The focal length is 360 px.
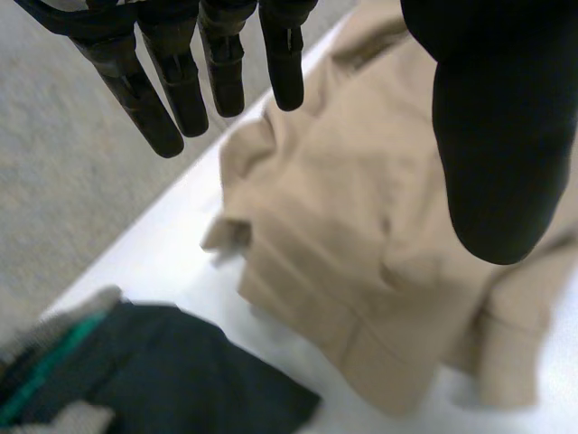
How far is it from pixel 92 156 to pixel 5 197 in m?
0.123

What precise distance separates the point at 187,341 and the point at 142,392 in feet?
0.139

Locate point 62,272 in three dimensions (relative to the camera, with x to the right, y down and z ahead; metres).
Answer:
(-0.357, 0.083, 0.553)

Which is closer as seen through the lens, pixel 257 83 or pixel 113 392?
pixel 113 392

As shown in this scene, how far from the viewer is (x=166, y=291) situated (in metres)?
0.397

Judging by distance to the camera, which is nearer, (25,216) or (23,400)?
(23,400)

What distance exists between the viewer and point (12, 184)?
48.5 centimetres

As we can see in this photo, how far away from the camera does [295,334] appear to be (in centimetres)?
25.9

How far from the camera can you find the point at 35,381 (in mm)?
280

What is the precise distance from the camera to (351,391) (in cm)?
21.3

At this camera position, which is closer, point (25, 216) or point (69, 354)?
point (69, 354)

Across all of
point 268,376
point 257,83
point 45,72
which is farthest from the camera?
point 257,83

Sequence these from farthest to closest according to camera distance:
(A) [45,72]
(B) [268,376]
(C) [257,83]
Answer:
(C) [257,83] > (A) [45,72] > (B) [268,376]

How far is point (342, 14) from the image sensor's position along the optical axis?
2.321ft

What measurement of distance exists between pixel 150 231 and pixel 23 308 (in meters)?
0.233

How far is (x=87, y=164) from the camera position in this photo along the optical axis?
0.530 m

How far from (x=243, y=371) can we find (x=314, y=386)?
0.155ft

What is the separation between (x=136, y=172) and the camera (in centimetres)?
57.3

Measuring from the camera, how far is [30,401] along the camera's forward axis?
0.265 metres

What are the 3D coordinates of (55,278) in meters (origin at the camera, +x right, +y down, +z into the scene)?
(-0.366, 0.092, 0.549)

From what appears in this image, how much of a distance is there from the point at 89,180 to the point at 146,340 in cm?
37.2

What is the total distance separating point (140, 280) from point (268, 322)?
0.238 metres

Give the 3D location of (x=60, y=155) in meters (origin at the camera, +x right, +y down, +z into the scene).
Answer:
(-0.331, -0.094, 0.507)
